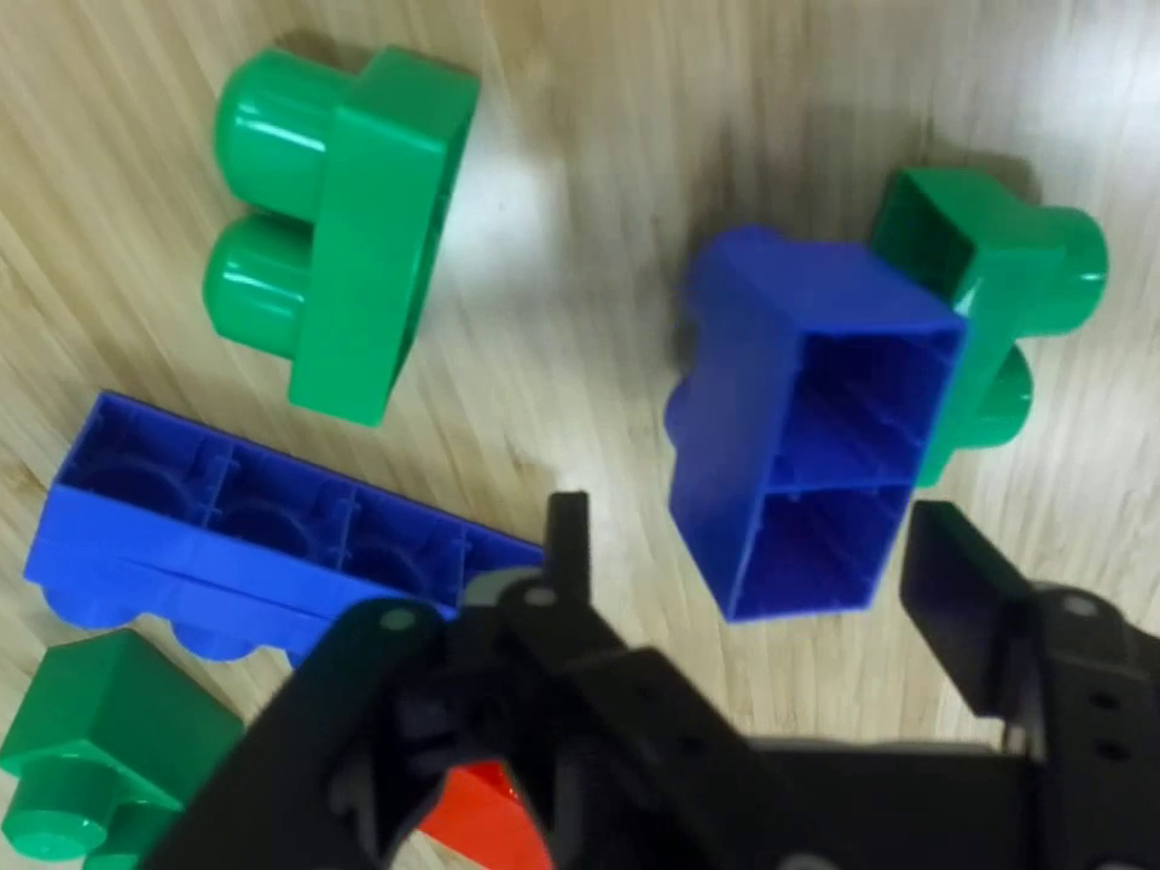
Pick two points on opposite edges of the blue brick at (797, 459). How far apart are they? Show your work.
Real span ≈ 7.3 cm
Edge pixels: (770, 618), (836, 243)
Apparent span = √((836 − 770)² + (618 − 243)²) = 381 px
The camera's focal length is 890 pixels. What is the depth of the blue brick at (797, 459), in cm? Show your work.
Depth = focal length × real span / apparent span = 890 × 7.3 / 381 = 17.1 cm
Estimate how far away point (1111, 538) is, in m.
0.264
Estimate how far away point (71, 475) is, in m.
0.195
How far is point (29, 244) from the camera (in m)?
0.185
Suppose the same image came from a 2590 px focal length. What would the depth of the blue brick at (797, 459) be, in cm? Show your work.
Depth = focal length × real span / apparent span = 2590 × 7.3 / 381 = 49.6 cm
